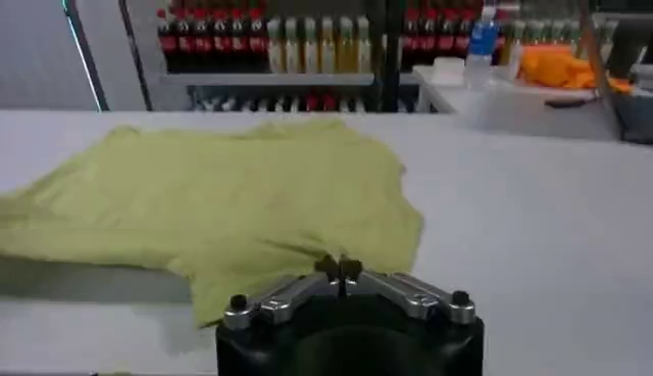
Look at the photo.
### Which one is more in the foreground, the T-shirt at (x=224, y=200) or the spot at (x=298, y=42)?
the T-shirt at (x=224, y=200)

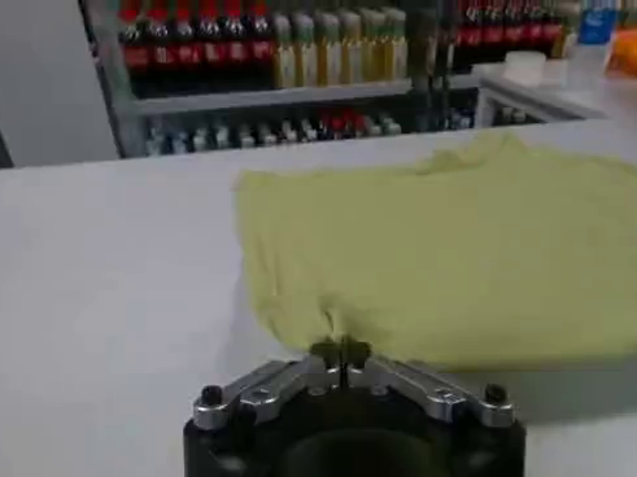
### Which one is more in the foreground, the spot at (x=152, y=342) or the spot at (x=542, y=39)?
the spot at (x=152, y=342)

